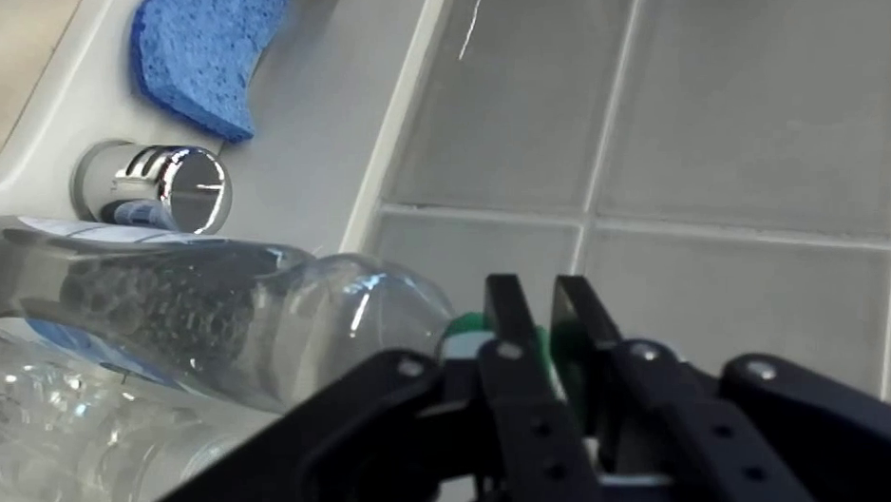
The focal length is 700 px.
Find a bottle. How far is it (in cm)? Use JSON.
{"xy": [239, 319], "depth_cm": 20.1}
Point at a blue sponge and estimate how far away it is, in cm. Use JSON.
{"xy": [210, 13], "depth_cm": 34.1}
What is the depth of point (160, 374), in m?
0.21
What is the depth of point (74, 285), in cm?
22.3
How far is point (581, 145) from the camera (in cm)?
29.0
